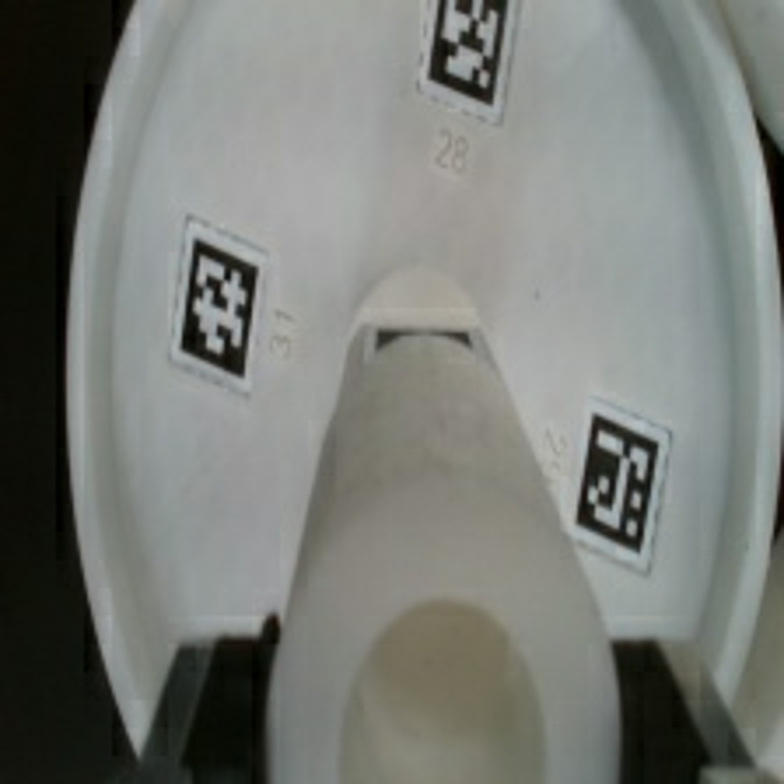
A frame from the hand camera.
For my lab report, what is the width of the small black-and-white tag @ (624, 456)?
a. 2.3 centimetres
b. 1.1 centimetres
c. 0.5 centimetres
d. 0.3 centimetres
a
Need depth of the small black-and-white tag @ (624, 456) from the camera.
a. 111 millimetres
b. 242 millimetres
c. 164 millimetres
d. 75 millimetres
c
